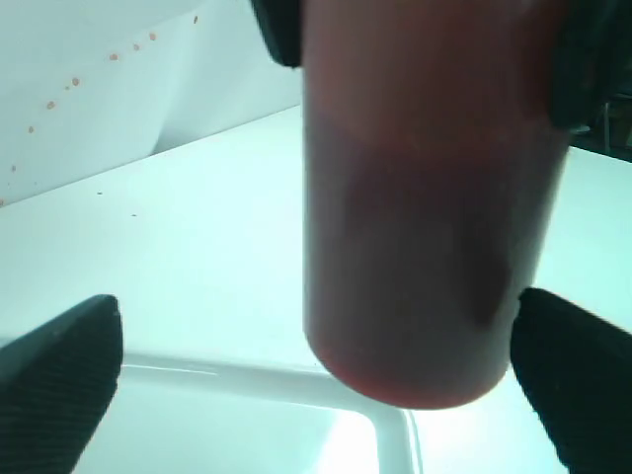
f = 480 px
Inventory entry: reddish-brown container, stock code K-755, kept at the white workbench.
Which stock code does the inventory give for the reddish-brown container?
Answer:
The inventory lists its stock code as K-755.
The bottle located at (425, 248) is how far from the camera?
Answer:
Looks like 3.6 in.
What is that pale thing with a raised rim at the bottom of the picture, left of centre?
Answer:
It looks like a white tray or shallow bin with a rounded corner.
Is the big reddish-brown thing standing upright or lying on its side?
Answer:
It is roughly upright, with its rounded bottom end pointing down.
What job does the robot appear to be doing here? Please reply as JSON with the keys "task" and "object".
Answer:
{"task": "holding or moving an object above a white surface", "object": "reddish-brown container"}
